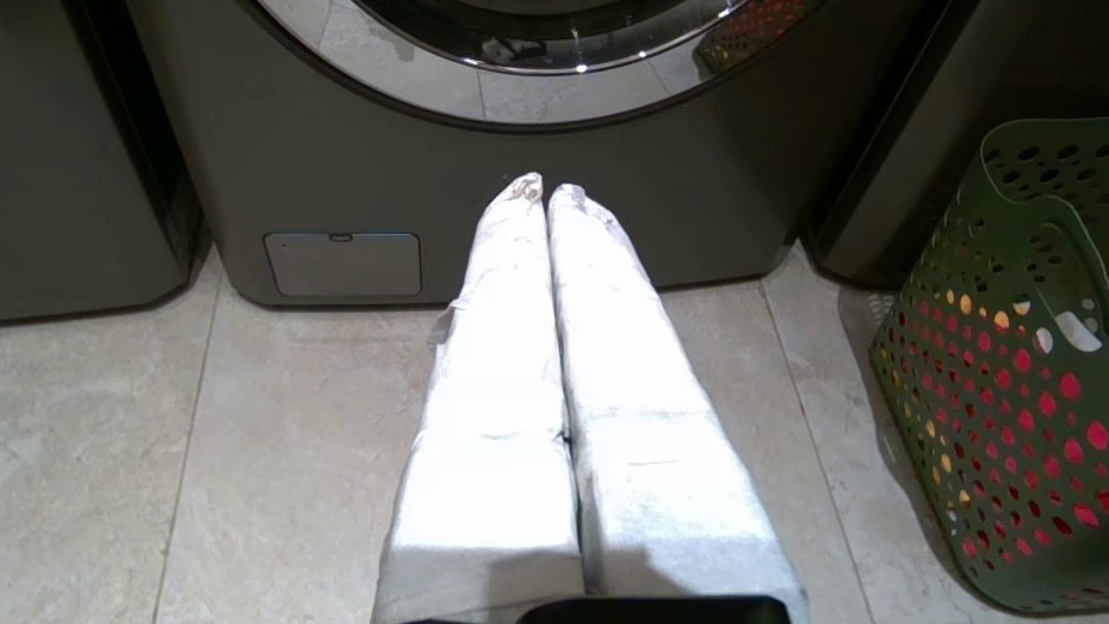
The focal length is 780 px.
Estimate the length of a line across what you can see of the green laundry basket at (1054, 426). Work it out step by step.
Physical span ≈ 44.0 cm
Edge pixels: (1054, 121), (1054, 612)
Span in the image = 612 − 121 = 491 px
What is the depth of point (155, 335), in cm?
88.4
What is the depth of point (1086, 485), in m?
0.55
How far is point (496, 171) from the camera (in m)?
0.74
